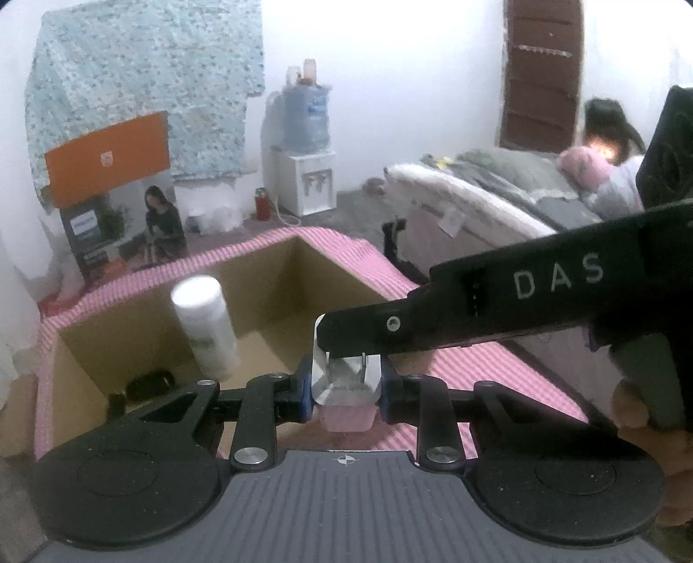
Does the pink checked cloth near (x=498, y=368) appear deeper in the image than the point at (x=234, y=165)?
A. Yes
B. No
B.
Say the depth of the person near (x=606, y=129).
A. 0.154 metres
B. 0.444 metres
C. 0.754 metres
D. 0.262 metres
C.
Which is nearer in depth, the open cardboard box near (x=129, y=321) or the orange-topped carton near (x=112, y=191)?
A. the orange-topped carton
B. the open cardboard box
B.
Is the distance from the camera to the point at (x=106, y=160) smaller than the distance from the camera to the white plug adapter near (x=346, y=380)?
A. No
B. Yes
A.
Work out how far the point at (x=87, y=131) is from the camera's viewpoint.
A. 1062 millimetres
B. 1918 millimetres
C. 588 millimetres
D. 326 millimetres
A.
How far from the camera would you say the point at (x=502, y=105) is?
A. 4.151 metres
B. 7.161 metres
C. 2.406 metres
C.
